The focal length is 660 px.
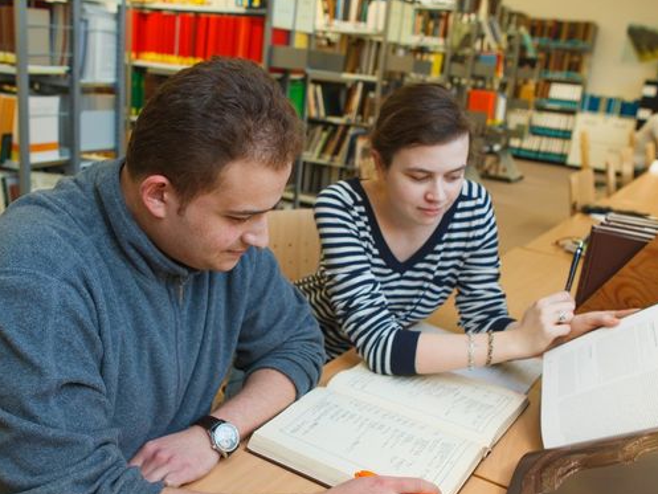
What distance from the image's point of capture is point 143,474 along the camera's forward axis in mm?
905

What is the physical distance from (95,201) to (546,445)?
0.75 metres

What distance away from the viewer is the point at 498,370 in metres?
1.33

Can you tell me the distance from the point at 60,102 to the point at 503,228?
382 cm

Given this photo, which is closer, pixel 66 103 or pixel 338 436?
pixel 338 436

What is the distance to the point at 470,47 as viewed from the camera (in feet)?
21.3

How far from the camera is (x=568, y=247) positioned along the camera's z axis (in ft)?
8.35

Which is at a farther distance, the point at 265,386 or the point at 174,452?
the point at 265,386

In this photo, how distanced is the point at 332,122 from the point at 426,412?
4177 mm

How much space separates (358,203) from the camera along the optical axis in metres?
1.50

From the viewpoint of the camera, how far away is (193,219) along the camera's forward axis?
86cm

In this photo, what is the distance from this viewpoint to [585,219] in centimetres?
321

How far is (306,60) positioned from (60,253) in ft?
10.9

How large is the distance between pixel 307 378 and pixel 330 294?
311mm

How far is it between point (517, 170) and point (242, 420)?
799 cm

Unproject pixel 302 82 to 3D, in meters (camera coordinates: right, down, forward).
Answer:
(-0.18, -1.10, 4.48)

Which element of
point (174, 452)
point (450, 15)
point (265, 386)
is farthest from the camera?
point (450, 15)

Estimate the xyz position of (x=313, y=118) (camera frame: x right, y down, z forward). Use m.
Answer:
(-0.12, -0.98, 5.09)

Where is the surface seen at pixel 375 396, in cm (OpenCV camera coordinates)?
(8, 26, 115)

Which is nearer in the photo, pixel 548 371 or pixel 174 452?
pixel 174 452

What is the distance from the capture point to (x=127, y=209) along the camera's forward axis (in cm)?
88

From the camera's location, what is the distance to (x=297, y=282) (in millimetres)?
1751

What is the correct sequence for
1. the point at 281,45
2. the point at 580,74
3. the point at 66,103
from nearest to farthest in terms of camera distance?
the point at 66,103, the point at 281,45, the point at 580,74
